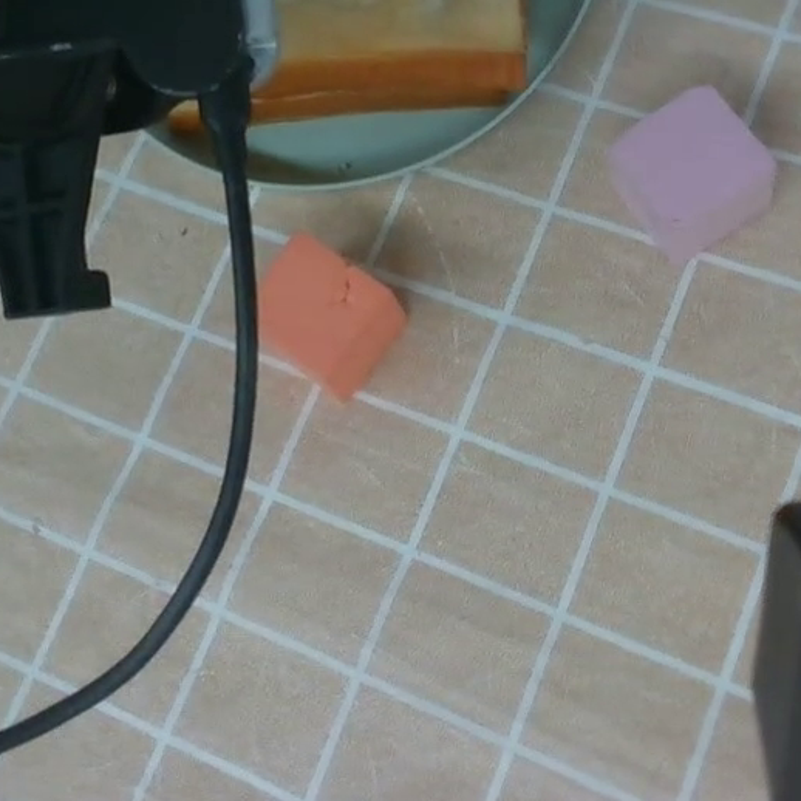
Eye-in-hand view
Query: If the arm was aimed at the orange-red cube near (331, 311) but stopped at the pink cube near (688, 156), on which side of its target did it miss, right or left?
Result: Right
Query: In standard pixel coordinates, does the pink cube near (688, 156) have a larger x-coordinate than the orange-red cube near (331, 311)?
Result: Yes
